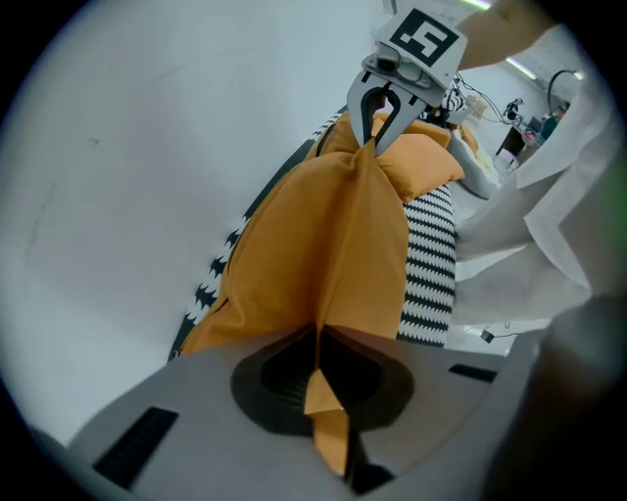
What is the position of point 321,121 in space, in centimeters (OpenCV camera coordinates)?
(3.4, -53.0, 48.4)

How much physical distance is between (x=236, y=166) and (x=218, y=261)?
0.203m

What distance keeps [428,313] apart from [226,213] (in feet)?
2.155

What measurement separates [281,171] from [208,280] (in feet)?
1.074

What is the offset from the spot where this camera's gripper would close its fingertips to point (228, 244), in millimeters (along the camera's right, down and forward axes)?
(-191, -71, 185)

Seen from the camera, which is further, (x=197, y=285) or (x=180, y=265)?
(x=197, y=285)

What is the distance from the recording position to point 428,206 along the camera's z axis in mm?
576

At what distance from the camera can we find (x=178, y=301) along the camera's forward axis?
8.68 inches

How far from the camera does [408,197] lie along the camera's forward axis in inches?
22.04

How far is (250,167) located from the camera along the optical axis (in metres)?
0.295

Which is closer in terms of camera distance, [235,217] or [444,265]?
[235,217]

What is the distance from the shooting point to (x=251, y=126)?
247mm

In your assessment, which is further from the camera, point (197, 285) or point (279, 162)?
point (279, 162)

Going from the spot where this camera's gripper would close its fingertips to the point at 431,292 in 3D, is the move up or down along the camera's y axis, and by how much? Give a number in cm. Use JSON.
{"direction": "down", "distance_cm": 8.8}

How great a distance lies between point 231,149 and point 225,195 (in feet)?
0.306

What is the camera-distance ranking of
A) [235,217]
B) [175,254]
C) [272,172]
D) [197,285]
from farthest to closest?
[272,172] → [235,217] → [197,285] → [175,254]

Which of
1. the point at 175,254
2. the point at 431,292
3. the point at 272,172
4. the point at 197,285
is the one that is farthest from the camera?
the point at 431,292

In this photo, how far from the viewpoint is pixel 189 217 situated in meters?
0.209

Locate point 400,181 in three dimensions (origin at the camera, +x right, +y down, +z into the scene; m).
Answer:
(0.384, -0.314, 0.563)

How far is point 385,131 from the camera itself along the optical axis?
0.148m

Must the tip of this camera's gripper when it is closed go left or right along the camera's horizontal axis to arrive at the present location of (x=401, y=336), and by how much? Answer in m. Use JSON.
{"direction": "right", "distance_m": 0.272}

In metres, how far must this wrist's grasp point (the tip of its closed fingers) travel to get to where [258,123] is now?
0.396

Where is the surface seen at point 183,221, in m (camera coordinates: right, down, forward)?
(-0.220, -0.052, 0.201)

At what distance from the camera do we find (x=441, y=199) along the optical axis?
591 millimetres

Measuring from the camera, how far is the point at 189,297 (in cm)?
24.2

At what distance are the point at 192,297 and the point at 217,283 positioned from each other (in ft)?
0.220

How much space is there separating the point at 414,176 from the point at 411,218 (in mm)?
199
